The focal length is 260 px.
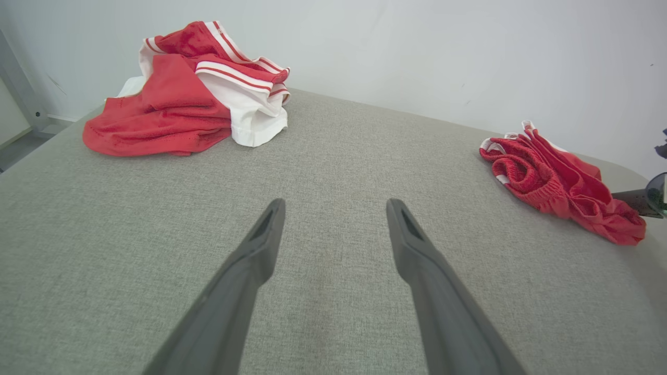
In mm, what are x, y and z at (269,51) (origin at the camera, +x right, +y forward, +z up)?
(-139, 551, 279)

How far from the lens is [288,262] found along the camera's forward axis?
190 millimetres

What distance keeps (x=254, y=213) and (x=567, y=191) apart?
31.8 cm

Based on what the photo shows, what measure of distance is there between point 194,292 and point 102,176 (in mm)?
144

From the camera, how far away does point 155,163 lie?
0.235 m

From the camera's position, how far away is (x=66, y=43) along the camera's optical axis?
54.9 centimetres

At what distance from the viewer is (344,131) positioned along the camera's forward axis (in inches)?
13.07

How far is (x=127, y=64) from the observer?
0.577 metres

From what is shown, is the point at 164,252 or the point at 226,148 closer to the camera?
the point at 164,252

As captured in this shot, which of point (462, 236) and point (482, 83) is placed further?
point (482, 83)

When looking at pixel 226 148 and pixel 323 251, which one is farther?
pixel 226 148

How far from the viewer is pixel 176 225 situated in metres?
0.195

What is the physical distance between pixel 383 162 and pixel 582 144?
722 millimetres

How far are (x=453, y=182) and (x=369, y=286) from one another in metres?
0.168

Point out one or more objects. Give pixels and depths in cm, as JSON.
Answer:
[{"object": "garment", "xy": [557, 182], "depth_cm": 24.8}]

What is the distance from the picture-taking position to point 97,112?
31.5 centimetres

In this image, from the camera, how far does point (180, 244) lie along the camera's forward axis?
0.186 m

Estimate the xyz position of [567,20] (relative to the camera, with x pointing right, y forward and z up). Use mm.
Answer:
(476, 490, 326)
